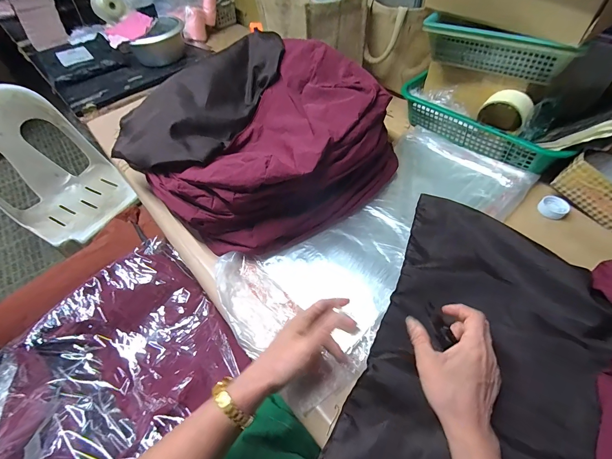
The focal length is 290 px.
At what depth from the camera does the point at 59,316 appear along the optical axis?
52.2 cm

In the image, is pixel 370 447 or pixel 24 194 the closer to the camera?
pixel 370 447

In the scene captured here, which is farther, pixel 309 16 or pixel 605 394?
pixel 309 16

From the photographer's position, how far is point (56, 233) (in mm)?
1130

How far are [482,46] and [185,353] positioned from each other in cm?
75.8

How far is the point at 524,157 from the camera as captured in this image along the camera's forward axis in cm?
54.6

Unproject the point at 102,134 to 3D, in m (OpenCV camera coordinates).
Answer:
(-0.625, -0.291, 0.902)

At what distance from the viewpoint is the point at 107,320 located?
1.790 feet

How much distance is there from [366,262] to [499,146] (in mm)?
369

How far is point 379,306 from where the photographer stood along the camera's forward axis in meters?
0.430

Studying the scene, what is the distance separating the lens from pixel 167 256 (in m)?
0.635

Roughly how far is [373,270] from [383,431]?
0.683 feet

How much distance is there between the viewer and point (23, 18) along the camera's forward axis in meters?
1.225

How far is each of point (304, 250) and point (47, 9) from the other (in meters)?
1.634

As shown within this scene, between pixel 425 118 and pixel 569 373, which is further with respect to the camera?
pixel 425 118

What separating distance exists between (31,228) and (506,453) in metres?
1.564

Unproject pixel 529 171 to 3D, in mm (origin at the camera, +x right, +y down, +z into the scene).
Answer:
(423, -110, 555)

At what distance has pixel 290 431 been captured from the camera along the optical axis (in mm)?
404

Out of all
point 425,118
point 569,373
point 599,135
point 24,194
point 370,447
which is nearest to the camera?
point 370,447

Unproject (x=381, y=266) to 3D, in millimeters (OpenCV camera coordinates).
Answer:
(117, 58, 459)

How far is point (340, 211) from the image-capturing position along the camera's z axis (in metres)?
0.513

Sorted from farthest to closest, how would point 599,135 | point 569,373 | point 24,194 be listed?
point 24,194 → point 599,135 → point 569,373

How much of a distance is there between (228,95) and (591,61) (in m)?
0.694
